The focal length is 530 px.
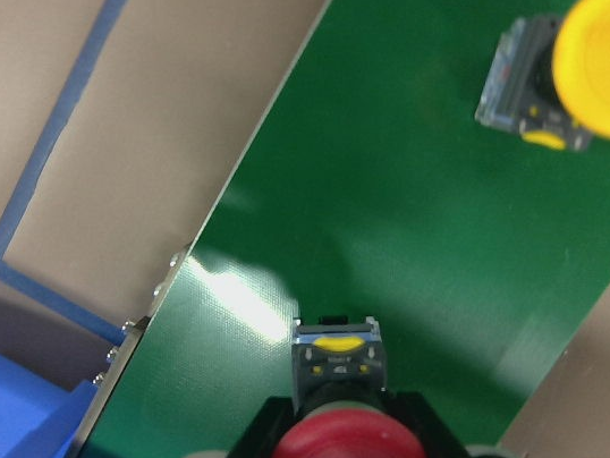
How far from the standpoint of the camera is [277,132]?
0.203 metres

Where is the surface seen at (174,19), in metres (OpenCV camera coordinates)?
(-0.065, -0.104, 0.263)

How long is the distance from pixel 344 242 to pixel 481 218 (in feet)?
0.177

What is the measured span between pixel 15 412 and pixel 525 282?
23.9cm

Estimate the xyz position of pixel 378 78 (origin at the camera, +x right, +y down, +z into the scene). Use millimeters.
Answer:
(28, -57, 200)

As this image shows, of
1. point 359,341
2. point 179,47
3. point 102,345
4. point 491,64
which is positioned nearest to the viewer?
point 359,341

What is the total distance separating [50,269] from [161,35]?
5.40 inches

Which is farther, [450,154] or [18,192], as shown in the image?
[18,192]

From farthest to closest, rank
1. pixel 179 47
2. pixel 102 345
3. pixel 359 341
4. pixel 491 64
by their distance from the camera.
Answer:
pixel 102 345 → pixel 179 47 → pixel 491 64 → pixel 359 341

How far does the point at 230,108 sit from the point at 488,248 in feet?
0.470

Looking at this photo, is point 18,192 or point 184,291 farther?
point 18,192

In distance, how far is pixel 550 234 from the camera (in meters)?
0.204

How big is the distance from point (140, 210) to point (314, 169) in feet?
0.383

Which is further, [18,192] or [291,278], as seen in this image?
[18,192]

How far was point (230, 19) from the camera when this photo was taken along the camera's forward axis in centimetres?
26.2

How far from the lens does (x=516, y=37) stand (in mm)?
169

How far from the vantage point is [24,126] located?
272 millimetres

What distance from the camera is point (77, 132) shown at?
272mm

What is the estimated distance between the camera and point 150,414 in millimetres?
220

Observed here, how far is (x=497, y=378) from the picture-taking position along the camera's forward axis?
21.2 cm

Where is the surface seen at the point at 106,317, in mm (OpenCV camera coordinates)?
(-109, 49, 287)

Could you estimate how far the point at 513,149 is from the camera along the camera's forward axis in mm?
202

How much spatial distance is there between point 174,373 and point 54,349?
4.40 inches
